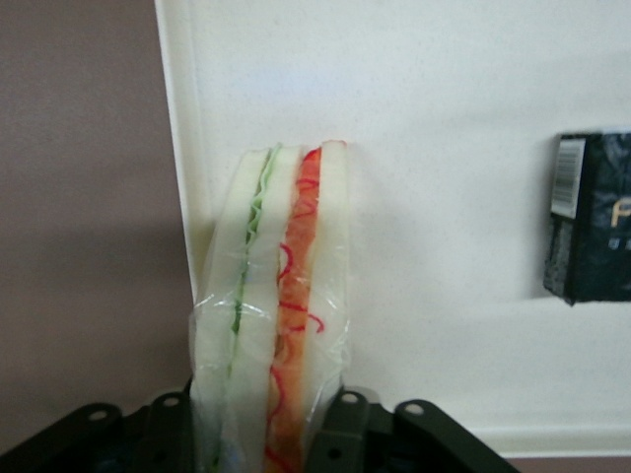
Which of the sandwich at 281,297 or the tray at 444,148 is the shorter distance from the camera? Answer: the sandwich
Which of the black box at 592,218 or the spot at 98,269 is the shorter distance from the camera? Answer: the black box at 592,218
Which of the spot at 299,229 or the spot at 132,255 is the shorter distance from the camera? Answer: the spot at 299,229
